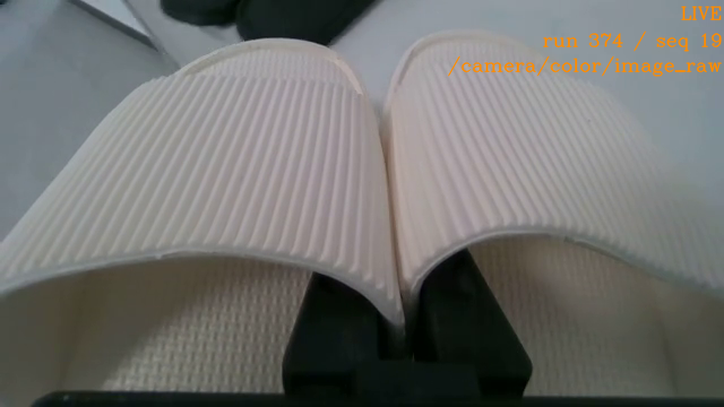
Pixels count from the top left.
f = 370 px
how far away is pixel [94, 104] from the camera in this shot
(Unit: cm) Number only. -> 129.7
